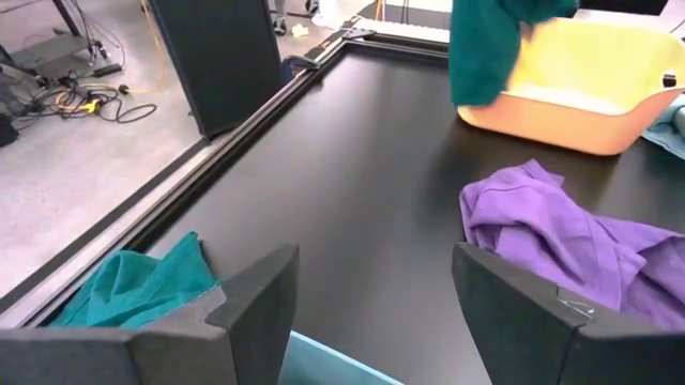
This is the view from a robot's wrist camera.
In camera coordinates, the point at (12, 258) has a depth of 1.47 m.
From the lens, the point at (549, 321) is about 0.06 m away.
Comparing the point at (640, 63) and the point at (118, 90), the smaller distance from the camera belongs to the point at (640, 63).
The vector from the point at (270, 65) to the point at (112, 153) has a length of 1.03 m.
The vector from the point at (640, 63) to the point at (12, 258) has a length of 2.15 m.
